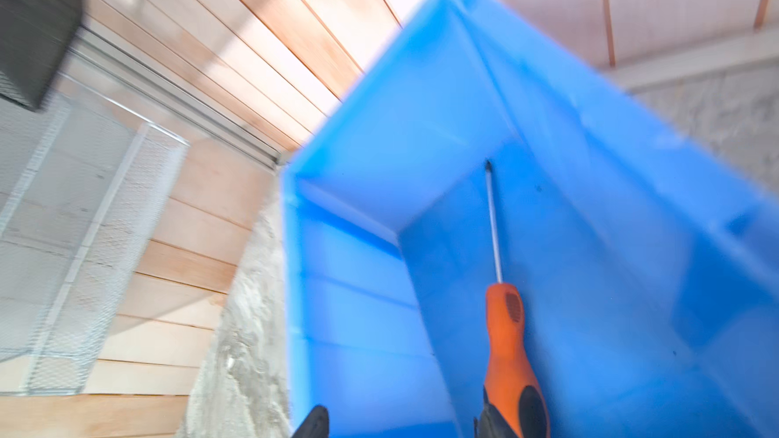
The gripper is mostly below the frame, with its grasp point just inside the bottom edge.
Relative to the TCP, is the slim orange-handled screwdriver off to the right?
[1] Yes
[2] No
1
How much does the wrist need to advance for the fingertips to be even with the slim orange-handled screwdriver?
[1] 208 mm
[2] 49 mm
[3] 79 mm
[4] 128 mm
2
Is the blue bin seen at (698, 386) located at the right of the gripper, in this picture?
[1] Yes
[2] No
1
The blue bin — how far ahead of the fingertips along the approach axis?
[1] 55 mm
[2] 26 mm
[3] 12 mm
2
